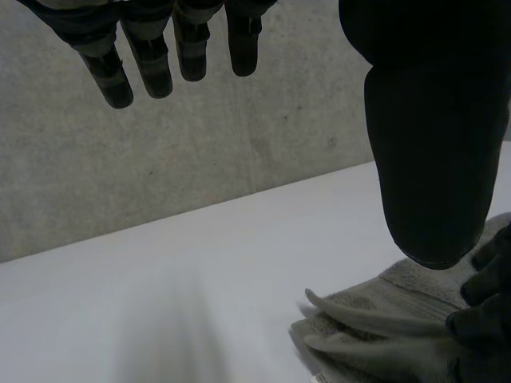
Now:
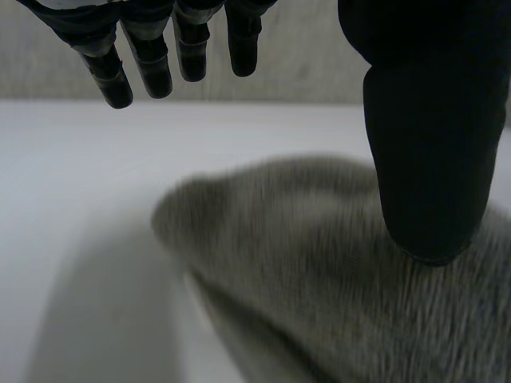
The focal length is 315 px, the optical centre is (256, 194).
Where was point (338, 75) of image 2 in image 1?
[363, 137]
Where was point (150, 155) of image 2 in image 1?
[235, 265]
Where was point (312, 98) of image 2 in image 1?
[345, 163]
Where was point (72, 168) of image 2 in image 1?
[178, 297]
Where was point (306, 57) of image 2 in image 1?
[331, 131]
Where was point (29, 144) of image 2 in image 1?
[132, 280]
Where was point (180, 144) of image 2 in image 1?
[254, 247]
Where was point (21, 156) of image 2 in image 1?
[132, 295]
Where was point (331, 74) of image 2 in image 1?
[357, 138]
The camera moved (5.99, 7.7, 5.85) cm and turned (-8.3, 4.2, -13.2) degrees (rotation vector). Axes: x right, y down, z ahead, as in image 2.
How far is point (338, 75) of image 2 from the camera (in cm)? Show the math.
In image 1: (363, 137)
Lens distortion: small
Without the rotation = (363, 137) rotated by (8.3, -4.2, 13.2) degrees = (356, 115)
Shift in y = 115 - 75 = 40 px
Pixels from centre = 115 - 194 = -79 px
Depth = (focal length * move down - pixels from centre * move ahead) / shift = (315 * 7.7 - (-79) * 5.85) / 40 = (2425.5 - (-462.15)) / 40 = 2887.65 / 40 = 72.2 cm
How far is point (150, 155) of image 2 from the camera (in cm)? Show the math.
In image 1: (235, 265)
Lens distortion: small
Without the rotation = (235, 265) rotated by (8.3, -4.2, 13.2) degrees = (202, 210)
Shift in y = 210 - 155 = 55 px
Pixels from centre = 210 - 194 = 16 px
Depth = (focal length * move down - pixels from centre * move ahead) / shift = (315 * 7.7 - 16 * 5.85) / 55 = (2425.5 - 93.6) / 55 = 2331.9 / 55 = 42.4 cm
